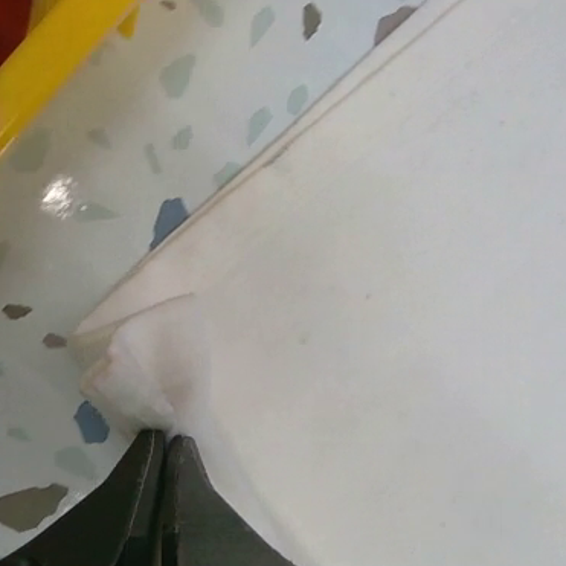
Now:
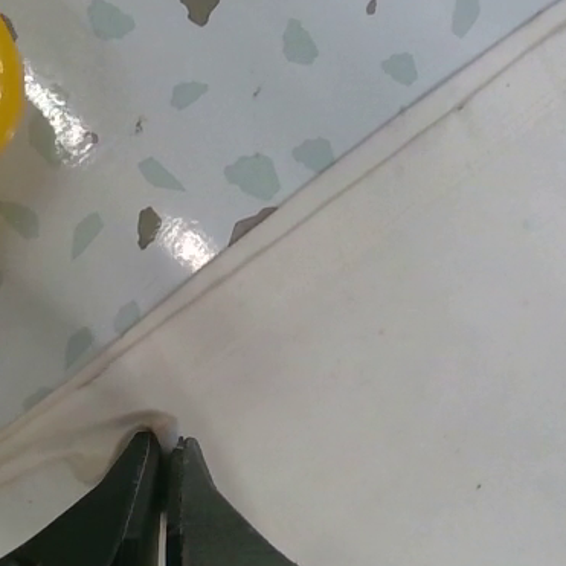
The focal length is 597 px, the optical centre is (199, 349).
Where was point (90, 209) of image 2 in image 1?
[265, 3]
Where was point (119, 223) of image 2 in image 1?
[288, 16]
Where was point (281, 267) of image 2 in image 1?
[418, 58]
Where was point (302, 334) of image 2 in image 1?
[439, 118]
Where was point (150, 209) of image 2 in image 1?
[312, 5]
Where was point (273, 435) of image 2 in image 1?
[423, 211]
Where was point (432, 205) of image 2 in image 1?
[532, 7]
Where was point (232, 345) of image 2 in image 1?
[384, 126]
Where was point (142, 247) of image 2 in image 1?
[307, 38]
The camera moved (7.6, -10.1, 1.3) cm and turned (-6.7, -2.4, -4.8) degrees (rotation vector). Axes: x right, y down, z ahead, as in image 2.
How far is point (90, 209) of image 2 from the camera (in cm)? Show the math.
Match in image 1: (265, 3)
Lens distortion: small
With the camera's turn undone = (265, 3) rotated by (6.7, 2.4, 4.8) degrees = (331, -92)
Shift in y = -92 - 209 = -301 px
Pixels from centre = -92 - 349 = -441 px
Depth = (focal length · move down - pixels from centre · move ahead) / shift = (597 · (-10.1) - (-441) · 1.3) / (-301) = (-6029.7 - (-573.3)) / (-301) = -5456.4 / (-301) = 18.1 cm
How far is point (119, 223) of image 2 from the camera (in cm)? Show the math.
Match in image 1: (288, 16)
Lens distortion: small
With the camera's turn undone = (288, 16) rotated by (6.7, 2.4, 4.8) degrees = (355, -75)
Shift in y = -75 - 223 = -298 px
Pixels from centre = -75 - 349 = -424 px
Depth = (focal length · move down - pixels from centre · move ahead) / shift = (597 · (-10.1) - (-424) · 1.3) / (-298) = (-6029.7 - (-551.2)) / (-298) = -5478.5 / (-298) = 18.4 cm
